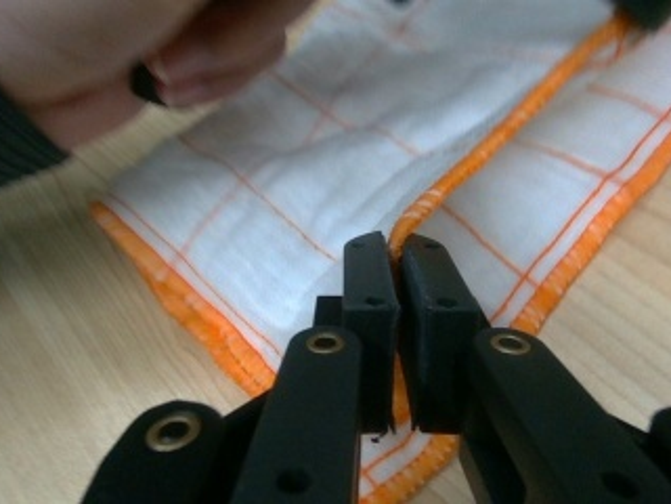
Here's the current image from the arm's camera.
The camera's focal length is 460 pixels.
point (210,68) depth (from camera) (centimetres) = 12.6
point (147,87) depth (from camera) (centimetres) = 12.9
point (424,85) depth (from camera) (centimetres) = 18.2
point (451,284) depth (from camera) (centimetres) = 8.4
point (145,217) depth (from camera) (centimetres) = 16.9
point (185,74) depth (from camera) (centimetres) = 12.4
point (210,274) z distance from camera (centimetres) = 14.9
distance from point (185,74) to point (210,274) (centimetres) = 6.0
